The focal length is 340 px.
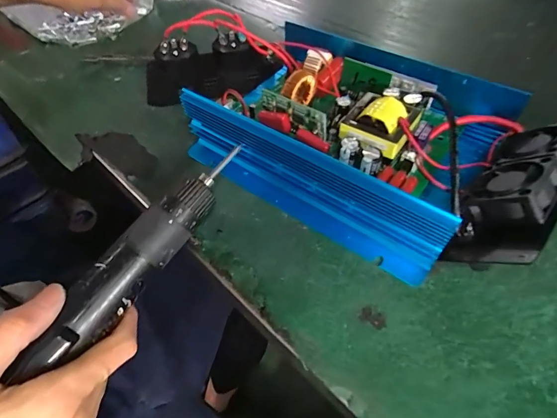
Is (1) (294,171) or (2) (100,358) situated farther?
(1) (294,171)

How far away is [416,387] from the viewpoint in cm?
17.9

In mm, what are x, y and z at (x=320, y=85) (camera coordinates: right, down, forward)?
(35, -104, 284)

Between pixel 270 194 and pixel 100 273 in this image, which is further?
pixel 270 194

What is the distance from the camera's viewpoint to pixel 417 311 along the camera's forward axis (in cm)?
20.4

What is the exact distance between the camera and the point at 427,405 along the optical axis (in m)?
0.17

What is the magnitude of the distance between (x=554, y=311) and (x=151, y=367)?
36.2 centimetres

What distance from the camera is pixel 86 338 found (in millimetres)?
200

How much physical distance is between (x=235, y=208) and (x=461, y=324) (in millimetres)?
167

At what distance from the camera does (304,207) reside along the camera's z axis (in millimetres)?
256

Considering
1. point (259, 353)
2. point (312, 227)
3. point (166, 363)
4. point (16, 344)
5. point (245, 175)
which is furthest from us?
point (259, 353)

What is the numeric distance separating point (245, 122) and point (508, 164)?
0.563 ft

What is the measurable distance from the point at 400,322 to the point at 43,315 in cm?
20.3

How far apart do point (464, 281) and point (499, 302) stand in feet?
0.07

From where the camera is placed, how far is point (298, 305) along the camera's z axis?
21.2 centimetres

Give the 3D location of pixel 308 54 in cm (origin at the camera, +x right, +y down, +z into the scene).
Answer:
(2.7, -13.7, 30.1)

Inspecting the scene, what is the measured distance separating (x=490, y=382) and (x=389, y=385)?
0.05 metres

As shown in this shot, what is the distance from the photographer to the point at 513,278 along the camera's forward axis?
21.2 cm

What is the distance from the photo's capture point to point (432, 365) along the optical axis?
0.608 feet

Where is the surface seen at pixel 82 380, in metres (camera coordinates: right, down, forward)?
(-0.106, 0.093, 0.183)

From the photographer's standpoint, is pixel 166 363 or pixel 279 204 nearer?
pixel 279 204

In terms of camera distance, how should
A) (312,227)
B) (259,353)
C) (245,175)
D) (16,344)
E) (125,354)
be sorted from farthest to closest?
(259,353) → (245,175) → (312,227) → (125,354) → (16,344)

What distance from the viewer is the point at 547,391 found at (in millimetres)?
174
